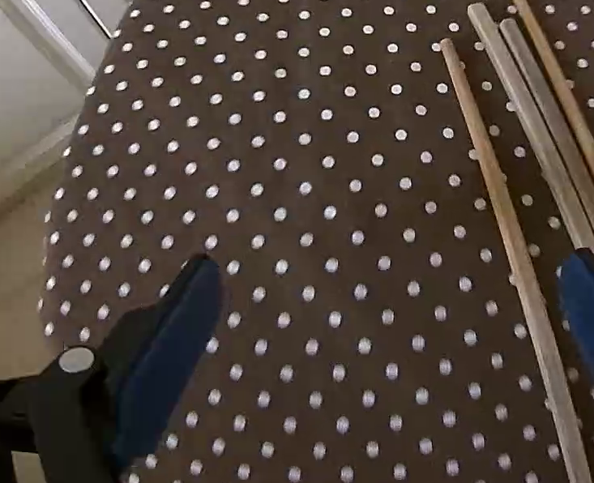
### In the actual world, point column 472, row 433 is how far from point column 68, row 18?
69 cm

### How much distance separates the camera from point column 68, row 18?
60 cm

### Determine the distance from point column 258, row 305 to point column 437, row 241.
6 cm

